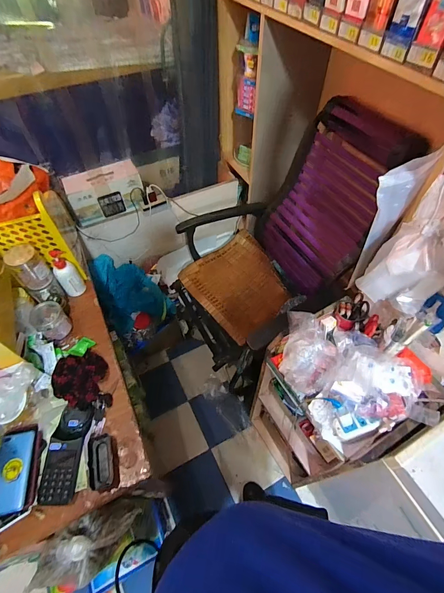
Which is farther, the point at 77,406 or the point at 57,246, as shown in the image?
the point at 57,246

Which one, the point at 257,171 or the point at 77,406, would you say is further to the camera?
the point at 257,171

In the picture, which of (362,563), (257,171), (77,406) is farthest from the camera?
(257,171)

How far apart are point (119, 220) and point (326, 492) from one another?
4.496 ft

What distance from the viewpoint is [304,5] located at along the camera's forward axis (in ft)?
2.359

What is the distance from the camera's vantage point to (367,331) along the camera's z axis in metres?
0.792

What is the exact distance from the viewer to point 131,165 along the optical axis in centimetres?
118.3

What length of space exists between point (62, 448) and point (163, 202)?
0.948m

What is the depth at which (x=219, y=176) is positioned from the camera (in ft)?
4.907

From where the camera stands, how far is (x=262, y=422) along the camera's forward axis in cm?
137.0

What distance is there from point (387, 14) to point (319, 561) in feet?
2.782

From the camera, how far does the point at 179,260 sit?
1.522 metres

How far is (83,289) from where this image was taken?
0.967 m

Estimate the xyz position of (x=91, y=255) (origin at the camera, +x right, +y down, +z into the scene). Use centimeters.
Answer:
(-56.4, -17.9, 128.7)

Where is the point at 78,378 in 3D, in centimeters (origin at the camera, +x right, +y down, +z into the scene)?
(-35.6, 20.4, 73.7)

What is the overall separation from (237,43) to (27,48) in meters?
0.739

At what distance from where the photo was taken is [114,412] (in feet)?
2.451

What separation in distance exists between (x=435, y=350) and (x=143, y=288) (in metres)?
1.122

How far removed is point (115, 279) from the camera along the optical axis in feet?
4.456

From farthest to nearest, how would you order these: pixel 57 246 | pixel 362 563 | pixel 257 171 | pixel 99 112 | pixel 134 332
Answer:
pixel 134 332
pixel 257 171
pixel 99 112
pixel 57 246
pixel 362 563

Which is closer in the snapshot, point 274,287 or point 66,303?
point 66,303

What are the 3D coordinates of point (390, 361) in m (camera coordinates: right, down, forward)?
(0.410, 0.158, 0.724)

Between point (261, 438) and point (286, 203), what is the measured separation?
1067mm
